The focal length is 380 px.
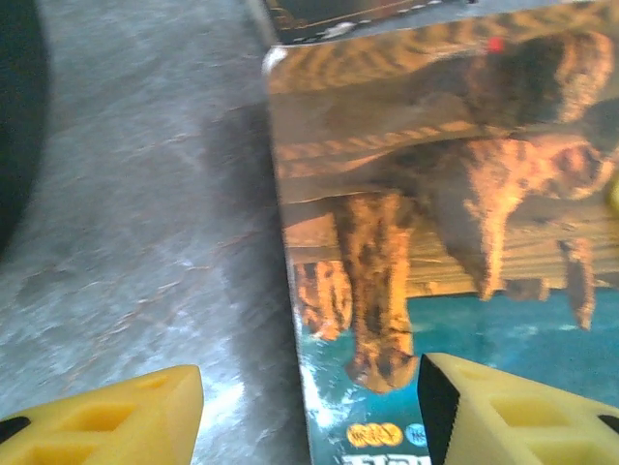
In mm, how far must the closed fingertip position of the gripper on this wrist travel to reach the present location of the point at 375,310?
59

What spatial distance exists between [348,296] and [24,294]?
0.12m

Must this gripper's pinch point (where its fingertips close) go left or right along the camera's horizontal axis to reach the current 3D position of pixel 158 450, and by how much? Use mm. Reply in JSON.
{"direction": "left", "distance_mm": 28}

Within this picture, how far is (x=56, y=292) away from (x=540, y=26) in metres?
0.21

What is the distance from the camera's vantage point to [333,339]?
0.485 feet

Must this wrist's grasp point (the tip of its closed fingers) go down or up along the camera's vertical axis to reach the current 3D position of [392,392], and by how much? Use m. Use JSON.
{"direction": "down", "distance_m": 0.026}

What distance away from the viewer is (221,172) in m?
0.19

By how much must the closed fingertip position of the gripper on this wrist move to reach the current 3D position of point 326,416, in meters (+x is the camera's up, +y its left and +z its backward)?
(-0.036, -0.007, -0.053)

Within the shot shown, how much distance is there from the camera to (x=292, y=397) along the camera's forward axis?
0.20 meters

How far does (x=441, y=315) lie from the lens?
0.14 metres

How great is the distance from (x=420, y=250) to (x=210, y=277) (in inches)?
3.82

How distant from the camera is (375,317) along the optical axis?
5.77 inches

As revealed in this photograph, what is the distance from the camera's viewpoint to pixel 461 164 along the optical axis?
146 mm

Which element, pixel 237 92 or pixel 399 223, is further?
pixel 237 92

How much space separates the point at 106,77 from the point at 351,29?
145 millimetres

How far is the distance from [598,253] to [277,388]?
0.15 meters

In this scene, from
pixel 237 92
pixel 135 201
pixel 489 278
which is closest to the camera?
pixel 489 278

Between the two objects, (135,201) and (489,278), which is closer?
(489,278)

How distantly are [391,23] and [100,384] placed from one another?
26.8 centimetres

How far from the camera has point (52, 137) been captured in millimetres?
150

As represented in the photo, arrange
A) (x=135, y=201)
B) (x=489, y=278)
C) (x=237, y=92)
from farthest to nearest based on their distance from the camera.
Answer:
1. (x=237, y=92)
2. (x=135, y=201)
3. (x=489, y=278)

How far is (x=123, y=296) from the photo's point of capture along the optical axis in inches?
6.32

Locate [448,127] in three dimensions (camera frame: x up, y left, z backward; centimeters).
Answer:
(4.1, -5.6, -14.7)

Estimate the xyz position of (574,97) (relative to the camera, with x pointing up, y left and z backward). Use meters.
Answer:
(0.052, -0.103, -0.144)

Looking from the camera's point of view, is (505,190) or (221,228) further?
(221,228)

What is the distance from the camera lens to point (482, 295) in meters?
0.14

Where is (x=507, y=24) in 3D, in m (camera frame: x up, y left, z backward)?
(0.081, -0.078, -0.146)
